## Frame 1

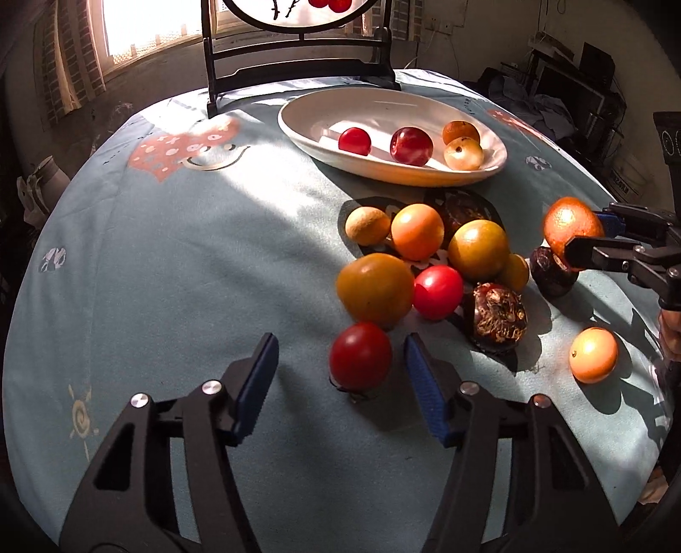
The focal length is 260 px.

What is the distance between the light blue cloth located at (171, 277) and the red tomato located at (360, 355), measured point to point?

5.2 inches

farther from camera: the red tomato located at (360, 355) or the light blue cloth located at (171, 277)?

The light blue cloth

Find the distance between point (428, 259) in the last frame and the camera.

6.7 inches

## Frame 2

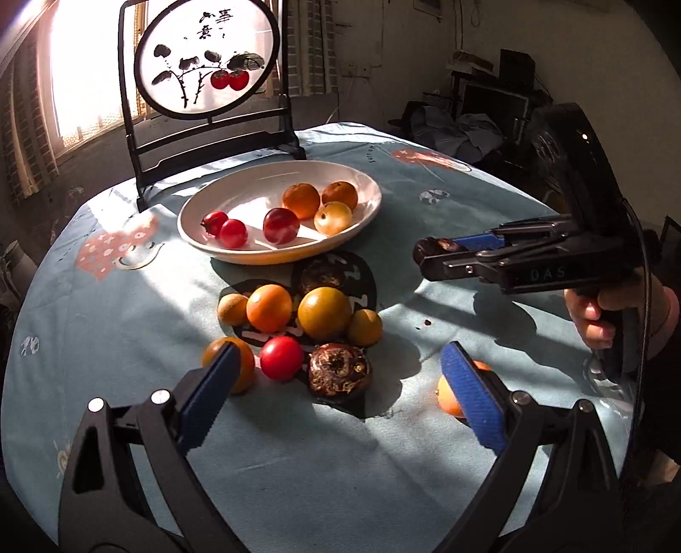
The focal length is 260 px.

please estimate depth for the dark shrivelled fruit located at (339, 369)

6.1 inches

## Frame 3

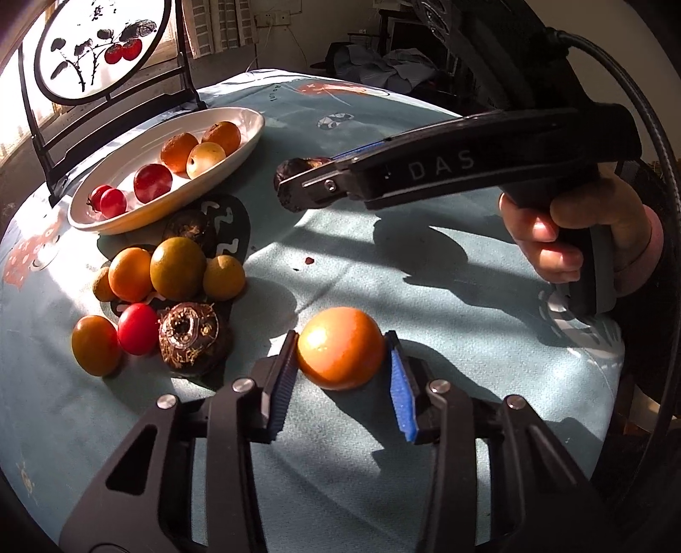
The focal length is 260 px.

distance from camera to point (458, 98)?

31.0 inches

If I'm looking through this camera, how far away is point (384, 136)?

10.3 inches

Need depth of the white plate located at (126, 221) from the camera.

5.8 inches

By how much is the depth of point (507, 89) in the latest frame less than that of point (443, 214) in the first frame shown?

4.4 inches

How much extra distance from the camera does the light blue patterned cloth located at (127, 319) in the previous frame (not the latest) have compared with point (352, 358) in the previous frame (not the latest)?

1.1 inches

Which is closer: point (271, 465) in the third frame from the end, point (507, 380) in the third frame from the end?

Point (271, 465) in the third frame from the end

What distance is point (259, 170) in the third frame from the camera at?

9.3 inches

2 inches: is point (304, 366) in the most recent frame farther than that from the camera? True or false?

True

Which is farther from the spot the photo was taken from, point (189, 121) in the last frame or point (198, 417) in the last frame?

Point (189, 121) in the last frame

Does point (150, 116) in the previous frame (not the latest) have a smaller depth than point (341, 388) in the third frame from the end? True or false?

False

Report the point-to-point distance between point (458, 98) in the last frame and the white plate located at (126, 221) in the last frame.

43.3 inches

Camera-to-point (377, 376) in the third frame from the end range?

4.1 inches

